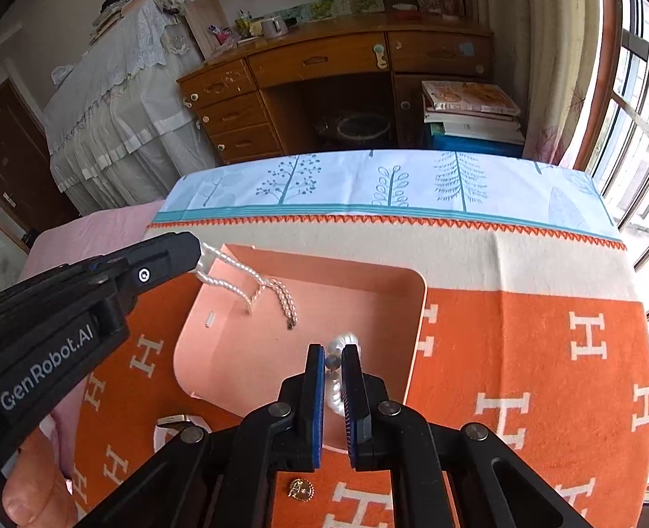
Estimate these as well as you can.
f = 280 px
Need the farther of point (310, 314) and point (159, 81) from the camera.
point (159, 81)

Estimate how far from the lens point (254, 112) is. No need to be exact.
102cm

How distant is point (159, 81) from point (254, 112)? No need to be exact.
50cm

